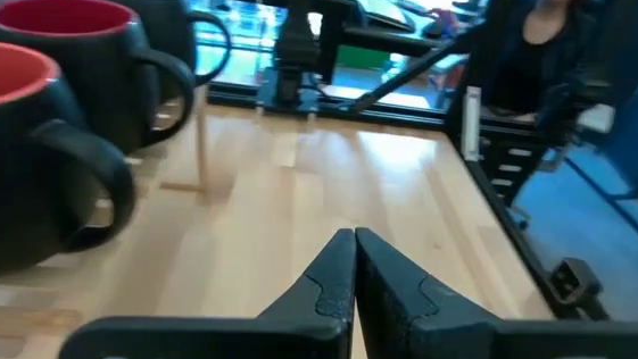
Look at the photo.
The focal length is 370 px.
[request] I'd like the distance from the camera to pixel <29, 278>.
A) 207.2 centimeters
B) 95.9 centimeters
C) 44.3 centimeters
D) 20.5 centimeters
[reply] D)
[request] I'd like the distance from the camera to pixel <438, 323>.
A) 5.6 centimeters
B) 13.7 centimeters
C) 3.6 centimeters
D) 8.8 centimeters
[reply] A)
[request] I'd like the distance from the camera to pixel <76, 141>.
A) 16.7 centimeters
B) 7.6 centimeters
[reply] A)
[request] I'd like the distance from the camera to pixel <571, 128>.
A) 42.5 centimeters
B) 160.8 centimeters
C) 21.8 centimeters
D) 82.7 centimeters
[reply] D)
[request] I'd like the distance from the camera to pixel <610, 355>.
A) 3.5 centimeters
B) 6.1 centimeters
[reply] A)
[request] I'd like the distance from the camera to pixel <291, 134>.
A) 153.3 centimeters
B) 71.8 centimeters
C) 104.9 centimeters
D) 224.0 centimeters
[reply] B)
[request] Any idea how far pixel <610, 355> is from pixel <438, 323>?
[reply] 2.3 centimeters
